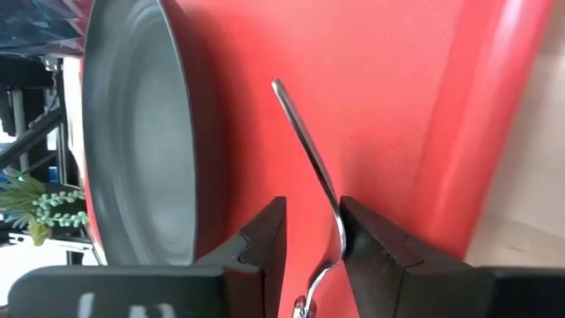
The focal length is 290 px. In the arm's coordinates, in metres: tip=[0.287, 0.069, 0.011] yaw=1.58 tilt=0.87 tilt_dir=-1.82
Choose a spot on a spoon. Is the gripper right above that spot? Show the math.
Spoon: at (332, 257)
Where the gripper would land: (335, 203)
Offset right in the image ≈ -0.001 m
Offset up in the image ≈ -0.024 m
Image right, in the arm's axes = (cos(yaw), sin(yaw)) = (cos(1.58), sin(1.58)) = (-0.009, 1.000)
Image up, in the arm's axes = (-sin(yaw), cos(yaw)) = (-1.000, -0.009)
Move = offset right × image right + offset up × image up = -0.001 × (-0.009, 1.000) + (-0.024) × (-1.000, -0.009) = (0.024, -0.001) m
New position = tip + move = (0.287, 0.069) + (0.024, -0.001) = (0.311, 0.068) m
Length of the move = √(0.024² + (-0.001)²) = 0.024 m
Lined up (within 0.02 m)? 0.024 ≥ 0.02, so no
